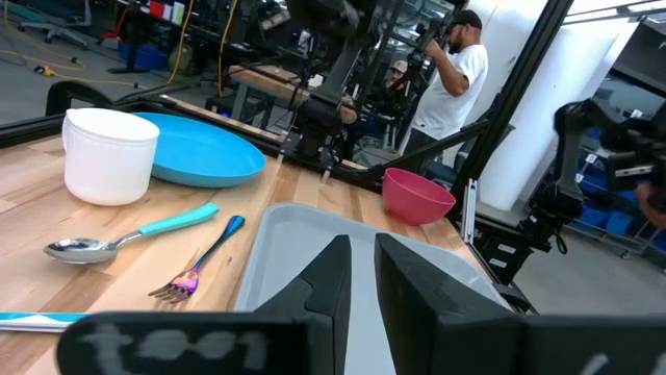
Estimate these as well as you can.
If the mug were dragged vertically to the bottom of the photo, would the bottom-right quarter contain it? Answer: No
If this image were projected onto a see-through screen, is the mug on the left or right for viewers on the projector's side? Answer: Left
